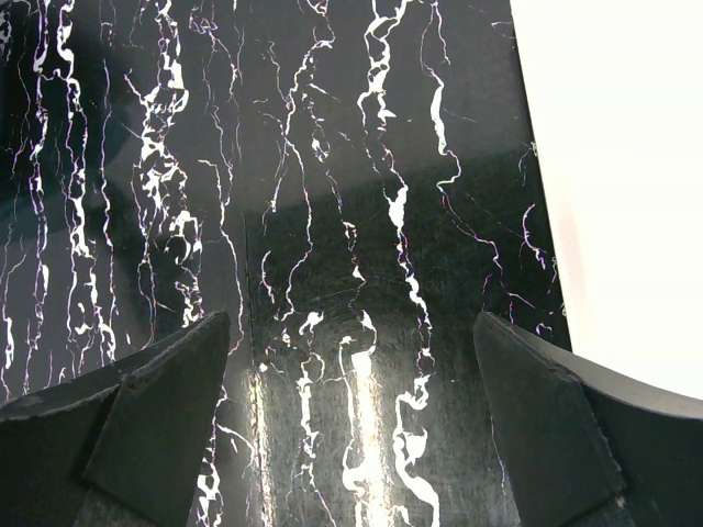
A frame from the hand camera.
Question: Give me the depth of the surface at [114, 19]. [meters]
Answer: The depth is 0.427m.

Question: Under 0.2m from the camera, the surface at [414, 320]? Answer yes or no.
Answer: no

